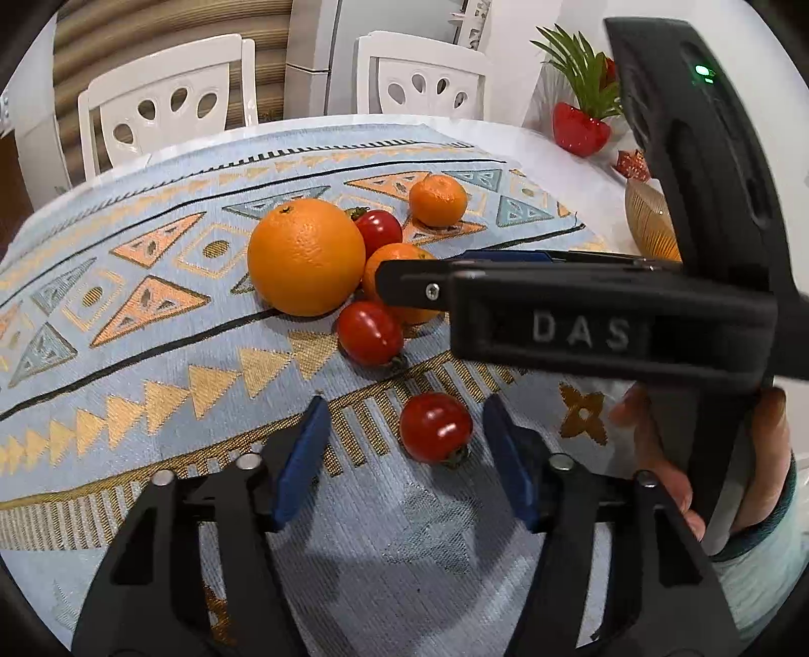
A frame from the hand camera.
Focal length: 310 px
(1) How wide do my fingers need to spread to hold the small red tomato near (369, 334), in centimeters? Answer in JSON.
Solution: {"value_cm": 3.1}
